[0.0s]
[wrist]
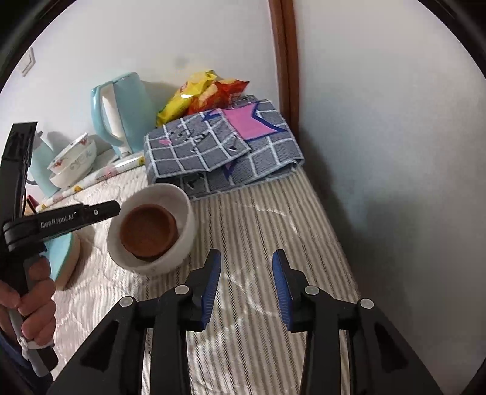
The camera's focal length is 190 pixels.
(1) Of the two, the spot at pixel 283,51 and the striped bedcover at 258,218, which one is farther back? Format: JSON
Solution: {"value": "spot at pixel 283,51"}
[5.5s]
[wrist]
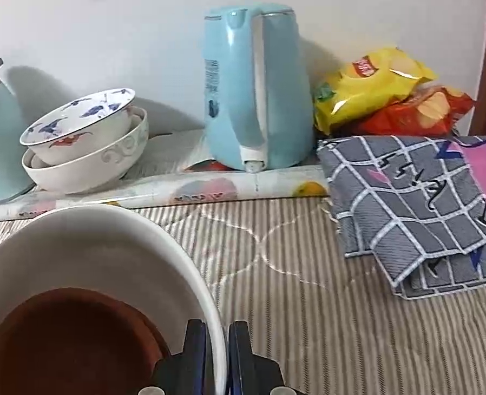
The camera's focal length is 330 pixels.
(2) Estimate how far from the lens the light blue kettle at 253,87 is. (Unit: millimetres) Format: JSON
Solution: {"value_mm": 305}
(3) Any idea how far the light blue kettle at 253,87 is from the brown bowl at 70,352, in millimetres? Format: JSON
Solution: {"value_mm": 268}
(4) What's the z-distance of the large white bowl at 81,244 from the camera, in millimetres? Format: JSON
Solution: {"value_mm": 133}
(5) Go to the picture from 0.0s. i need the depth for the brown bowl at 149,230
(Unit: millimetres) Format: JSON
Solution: {"value_mm": 209}
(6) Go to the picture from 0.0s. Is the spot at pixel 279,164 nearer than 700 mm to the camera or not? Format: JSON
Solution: {"value": true}
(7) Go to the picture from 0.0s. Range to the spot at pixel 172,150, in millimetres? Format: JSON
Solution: {"value_mm": 294}
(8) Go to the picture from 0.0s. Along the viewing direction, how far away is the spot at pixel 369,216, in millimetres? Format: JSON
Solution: {"value_mm": 306}
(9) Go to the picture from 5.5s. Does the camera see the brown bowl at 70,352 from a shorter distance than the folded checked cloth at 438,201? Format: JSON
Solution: {"value": true}
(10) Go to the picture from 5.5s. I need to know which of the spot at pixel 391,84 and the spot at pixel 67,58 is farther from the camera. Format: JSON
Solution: {"value": "spot at pixel 67,58"}
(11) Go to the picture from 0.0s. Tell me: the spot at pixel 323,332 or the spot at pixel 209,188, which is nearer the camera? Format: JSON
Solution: {"value": "spot at pixel 323,332"}
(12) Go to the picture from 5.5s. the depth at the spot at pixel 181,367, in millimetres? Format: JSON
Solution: {"value_mm": 83}
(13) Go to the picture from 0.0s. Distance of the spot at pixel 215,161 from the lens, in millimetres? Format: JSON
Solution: {"value_mm": 286}
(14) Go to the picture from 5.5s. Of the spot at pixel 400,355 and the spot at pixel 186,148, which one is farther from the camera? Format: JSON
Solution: {"value": "spot at pixel 186,148"}
